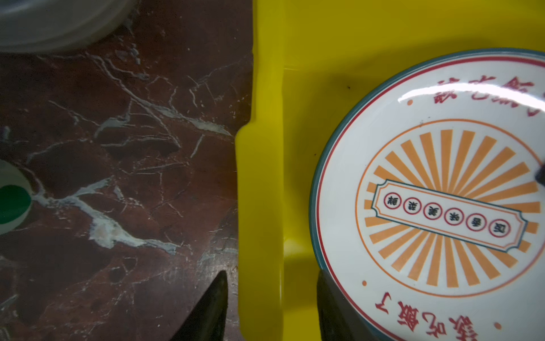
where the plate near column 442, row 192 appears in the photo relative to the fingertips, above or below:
Above.
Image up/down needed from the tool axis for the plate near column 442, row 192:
Up.
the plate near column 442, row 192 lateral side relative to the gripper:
Right.
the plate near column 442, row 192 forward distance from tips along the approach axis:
2.3 in.
